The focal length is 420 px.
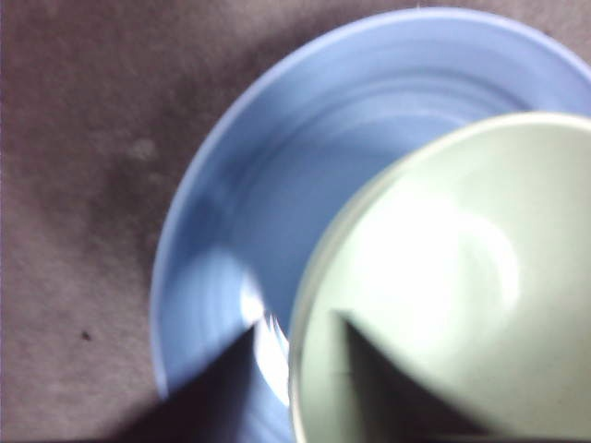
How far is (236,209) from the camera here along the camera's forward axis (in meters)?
0.15

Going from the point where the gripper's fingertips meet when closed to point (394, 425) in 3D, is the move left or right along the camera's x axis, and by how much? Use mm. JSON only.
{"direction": "right", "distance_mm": 20}

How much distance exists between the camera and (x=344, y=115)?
16.4 cm

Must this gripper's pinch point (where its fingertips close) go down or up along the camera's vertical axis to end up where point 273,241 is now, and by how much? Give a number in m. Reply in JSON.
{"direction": "up", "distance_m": 0.022}

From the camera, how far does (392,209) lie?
158 mm

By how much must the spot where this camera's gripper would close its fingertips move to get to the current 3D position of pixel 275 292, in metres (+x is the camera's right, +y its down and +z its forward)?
(-0.012, -0.002, 0.042)

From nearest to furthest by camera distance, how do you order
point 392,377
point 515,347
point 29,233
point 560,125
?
point 392,377, point 560,125, point 29,233, point 515,347

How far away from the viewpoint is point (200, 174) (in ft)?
0.45

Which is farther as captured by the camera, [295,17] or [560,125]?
[295,17]

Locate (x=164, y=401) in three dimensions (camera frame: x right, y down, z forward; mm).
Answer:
(-25, 33, 77)

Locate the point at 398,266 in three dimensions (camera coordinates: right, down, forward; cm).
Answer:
(3.8, 1.8, 16.6)

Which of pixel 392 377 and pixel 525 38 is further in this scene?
pixel 525 38

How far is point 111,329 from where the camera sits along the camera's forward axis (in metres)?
0.16

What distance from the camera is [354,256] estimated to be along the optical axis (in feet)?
0.52

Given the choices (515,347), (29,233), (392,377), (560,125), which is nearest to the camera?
(392,377)

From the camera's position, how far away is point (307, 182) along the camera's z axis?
0.16m

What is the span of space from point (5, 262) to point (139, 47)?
89 mm

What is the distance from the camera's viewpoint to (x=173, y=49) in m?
0.15

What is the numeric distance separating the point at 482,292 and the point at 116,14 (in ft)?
0.57

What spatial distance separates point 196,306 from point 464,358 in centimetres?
11.1

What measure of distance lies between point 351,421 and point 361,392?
0.101ft

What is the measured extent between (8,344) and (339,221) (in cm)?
13.0

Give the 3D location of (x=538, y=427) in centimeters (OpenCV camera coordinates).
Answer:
(8.9, 7.8, 15.9)

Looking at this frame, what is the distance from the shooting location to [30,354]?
0.15 m

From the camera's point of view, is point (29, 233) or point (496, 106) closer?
point (29, 233)

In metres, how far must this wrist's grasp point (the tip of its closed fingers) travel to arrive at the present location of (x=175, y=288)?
0.05
